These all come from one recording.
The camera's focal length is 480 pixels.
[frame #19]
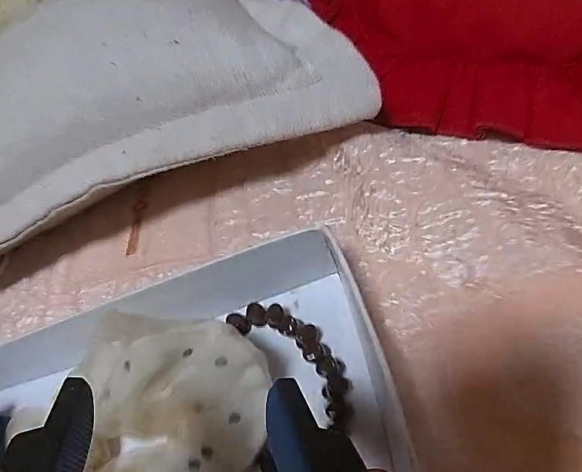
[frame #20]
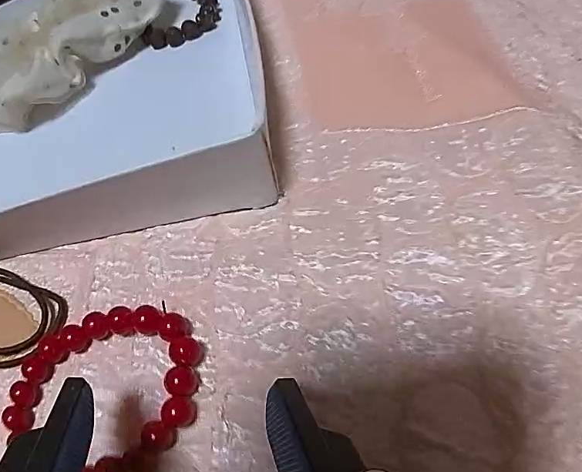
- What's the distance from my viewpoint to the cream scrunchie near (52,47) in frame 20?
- 20.4 cm
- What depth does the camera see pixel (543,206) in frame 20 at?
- 15.1 cm
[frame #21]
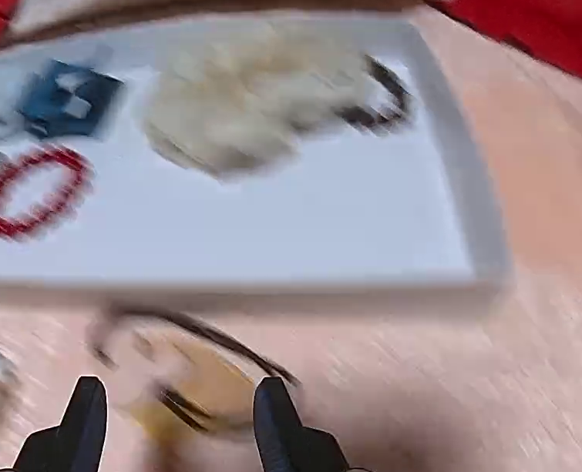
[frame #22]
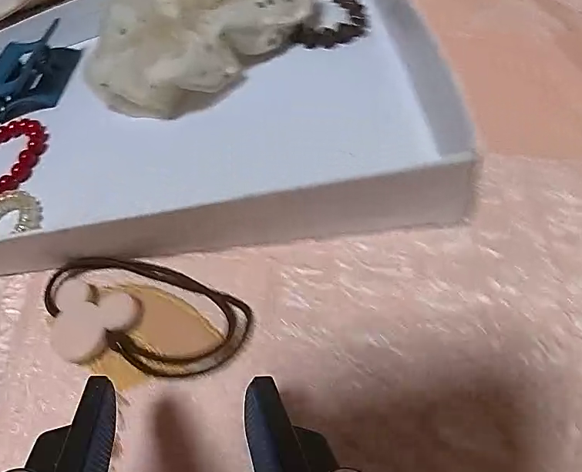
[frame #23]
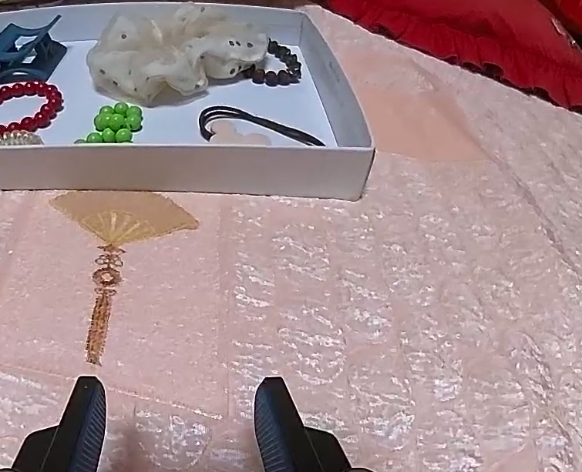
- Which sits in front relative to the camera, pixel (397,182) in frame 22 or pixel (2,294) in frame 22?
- pixel (397,182) in frame 22
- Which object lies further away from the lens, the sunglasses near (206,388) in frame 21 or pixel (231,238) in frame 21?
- pixel (231,238) in frame 21
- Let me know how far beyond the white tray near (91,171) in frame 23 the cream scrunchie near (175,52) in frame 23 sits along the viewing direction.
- 6.9 cm
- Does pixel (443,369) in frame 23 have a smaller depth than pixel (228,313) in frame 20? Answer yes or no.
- no
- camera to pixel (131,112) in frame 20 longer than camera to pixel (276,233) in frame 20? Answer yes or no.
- yes
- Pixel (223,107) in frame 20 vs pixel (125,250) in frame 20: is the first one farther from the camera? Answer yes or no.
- yes
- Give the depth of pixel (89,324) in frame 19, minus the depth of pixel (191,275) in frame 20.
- 5.8 cm
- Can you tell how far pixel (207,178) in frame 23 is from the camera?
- 23.7 cm
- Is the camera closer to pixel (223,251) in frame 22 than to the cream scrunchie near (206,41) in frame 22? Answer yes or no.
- yes
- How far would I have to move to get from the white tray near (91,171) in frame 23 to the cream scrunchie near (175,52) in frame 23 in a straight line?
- 11.6 cm
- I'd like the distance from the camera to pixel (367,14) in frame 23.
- 46.6 cm
